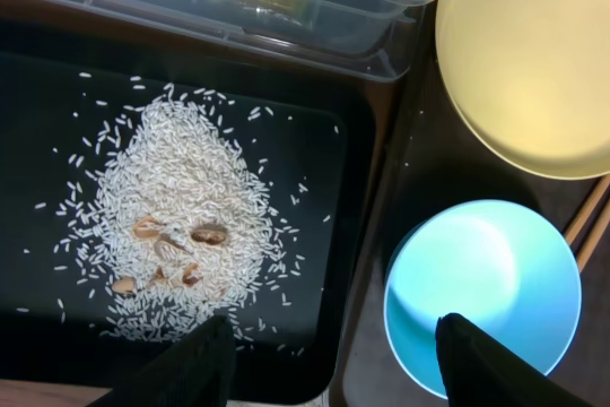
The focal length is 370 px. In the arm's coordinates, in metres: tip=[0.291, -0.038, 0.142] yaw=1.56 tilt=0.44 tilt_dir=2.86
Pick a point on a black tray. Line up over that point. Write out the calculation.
Black tray: pixel (27, 58)
Spot straight below the gripper: (302, 246)
Error right in the image ~ -0.167 m
Error up in the image ~ 0.116 m
Image right, in the arm's axes = (cos(yaw), sin(yaw)) = (cos(1.56), sin(1.56)) = (0.011, 1.000)
Image up, in the arm's axes = (-sin(yaw), cos(yaw)) = (-1.000, 0.011)
Move = error right * image right + error up * image up = -0.167 * (0.011, 1.000) + 0.116 * (-1.000, 0.011) = (-0.118, -0.166) m
Target = tip + move = (0.291, -0.038) + (-0.118, -0.166) = (0.173, -0.204) m
Distance to move = sqrt((-0.118)**2 + (-0.166)**2) = 0.204 m
Lined up already (within 0.02 m)? 0.204 >= 0.02, so no
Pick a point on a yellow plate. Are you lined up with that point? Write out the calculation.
Yellow plate: pixel (567, 69)
Spot straight below the gripper: (302, 246)
Error right in the image ~ 0.184 m
Error up in the image ~ 0.124 m
Image right, in the arm's axes = (cos(yaw), sin(yaw)) = (cos(1.56), sin(1.56)) = (0.011, 1.000)
Image up, in the arm's axes = (-sin(yaw), cos(yaw)) = (-1.000, 0.011)
Move = error right * image right + error up * image up = 0.184 * (0.011, 1.000) + 0.124 * (-1.000, 0.011) = (-0.122, 0.185) m
Target = tip + move = (0.291, -0.038) + (-0.122, 0.185) = (0.169, 0.147) m
Distance to move = sqrt((-0.122)**2 + 0.185**2) = 0.222 m
Lined up (within 0.02 m)? 0.222 >= 0.02, so no
